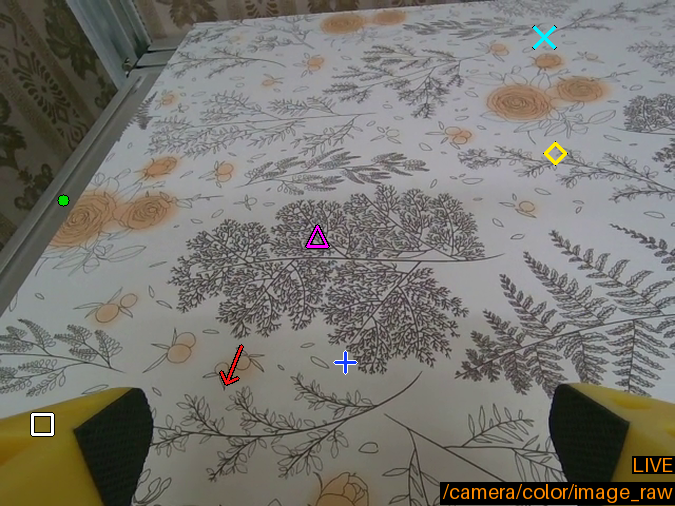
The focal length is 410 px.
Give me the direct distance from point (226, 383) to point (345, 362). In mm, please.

51 millimeters

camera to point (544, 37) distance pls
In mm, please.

310 millimeters

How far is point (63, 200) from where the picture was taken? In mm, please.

270 millimeters

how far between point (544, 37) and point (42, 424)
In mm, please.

371 millimeters

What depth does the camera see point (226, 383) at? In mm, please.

171 millimeters

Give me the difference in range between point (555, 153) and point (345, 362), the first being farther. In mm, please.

61 millimeters

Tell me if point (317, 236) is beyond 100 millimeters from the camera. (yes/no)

yes

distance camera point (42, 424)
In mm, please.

73 millimeters

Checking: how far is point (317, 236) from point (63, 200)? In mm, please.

182 millimeters

